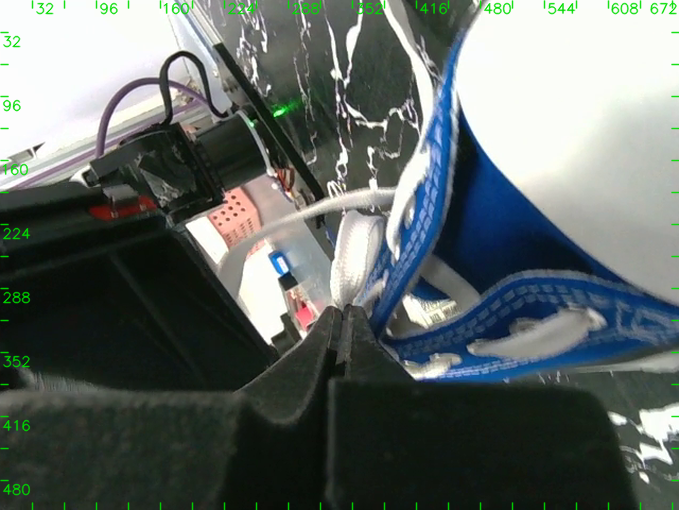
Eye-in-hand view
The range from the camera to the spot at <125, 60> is 65.1 cm.
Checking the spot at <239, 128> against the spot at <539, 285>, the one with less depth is the spot at <539, 285>.
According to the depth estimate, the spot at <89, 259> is 13.7 cm from the camera.
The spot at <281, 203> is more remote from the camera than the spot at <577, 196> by 51.2 cm.
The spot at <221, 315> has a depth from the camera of 15.3 cm.
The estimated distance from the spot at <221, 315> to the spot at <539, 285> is 10.1 cm.
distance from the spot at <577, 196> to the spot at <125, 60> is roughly 71.4 cm
